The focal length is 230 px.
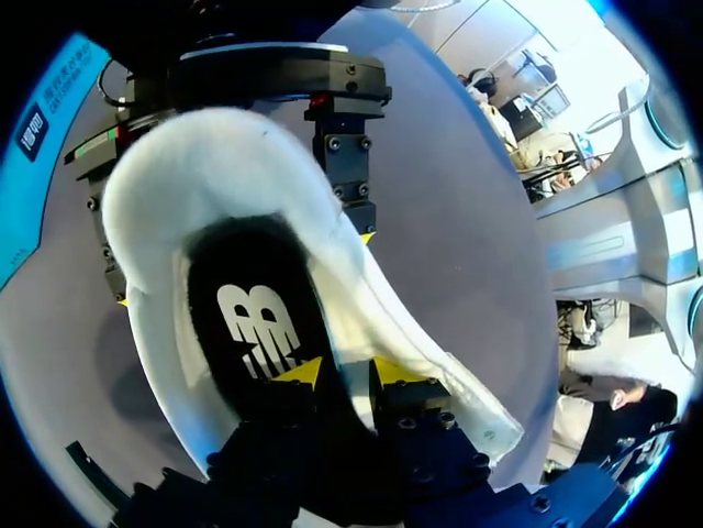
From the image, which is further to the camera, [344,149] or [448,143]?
[448,143]

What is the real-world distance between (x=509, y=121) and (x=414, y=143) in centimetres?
245.7

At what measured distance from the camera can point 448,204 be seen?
20.6 cm

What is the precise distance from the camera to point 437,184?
0.21 metres

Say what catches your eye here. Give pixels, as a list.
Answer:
- insole [254,320]

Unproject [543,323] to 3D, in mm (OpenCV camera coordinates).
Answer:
(290, 81, 251)

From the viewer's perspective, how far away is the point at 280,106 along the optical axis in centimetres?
16.2

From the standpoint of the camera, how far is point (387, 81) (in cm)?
21.7

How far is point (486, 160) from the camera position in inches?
10.01

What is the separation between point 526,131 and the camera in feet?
4.95

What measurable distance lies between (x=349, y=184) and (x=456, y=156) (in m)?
0.21

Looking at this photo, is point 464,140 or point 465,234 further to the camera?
point 464,140

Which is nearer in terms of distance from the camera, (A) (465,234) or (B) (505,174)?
(A) (465,234)

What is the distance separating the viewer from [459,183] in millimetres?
219

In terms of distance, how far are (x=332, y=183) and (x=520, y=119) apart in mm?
2598

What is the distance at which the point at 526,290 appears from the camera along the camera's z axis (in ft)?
0.79

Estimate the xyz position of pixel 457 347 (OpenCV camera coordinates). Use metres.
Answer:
(0.096, 0.069, 0.182)

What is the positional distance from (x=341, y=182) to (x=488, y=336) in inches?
8.24
